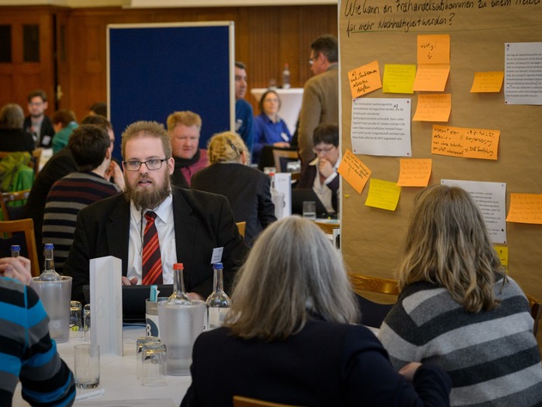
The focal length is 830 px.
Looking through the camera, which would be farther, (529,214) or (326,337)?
(529,214)

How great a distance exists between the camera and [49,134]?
37.4 feet

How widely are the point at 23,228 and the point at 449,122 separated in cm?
231

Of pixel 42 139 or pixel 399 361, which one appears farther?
pixel 42 139

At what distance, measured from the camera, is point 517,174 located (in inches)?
133

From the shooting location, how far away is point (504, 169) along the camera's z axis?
3.40m

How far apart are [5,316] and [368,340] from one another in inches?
31.9

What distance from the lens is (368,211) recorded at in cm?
383

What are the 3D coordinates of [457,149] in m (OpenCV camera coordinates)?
(0.79, -0.23, 3.50)

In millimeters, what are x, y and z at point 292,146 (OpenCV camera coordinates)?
(233, -616, 8977)

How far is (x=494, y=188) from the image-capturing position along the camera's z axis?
11.2 feet

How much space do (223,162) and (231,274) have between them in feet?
6.09

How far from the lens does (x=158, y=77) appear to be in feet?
25.8

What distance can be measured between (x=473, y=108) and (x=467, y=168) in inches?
9.9

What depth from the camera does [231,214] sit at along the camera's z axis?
135 inches

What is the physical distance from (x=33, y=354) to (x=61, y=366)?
10cm

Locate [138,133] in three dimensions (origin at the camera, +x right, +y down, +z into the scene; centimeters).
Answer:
(-55, -29, 344)

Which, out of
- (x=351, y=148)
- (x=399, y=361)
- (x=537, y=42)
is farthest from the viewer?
(x=351, y=148)

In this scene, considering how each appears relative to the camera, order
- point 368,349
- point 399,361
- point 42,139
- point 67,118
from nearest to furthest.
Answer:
point 368,349 < point 399,361 < point 67,118 < point 42,139

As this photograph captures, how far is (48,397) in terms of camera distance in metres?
1.95

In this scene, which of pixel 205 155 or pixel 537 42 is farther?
pixel 205 155

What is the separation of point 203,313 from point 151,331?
0.28 m

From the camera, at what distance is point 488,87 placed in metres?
3.37
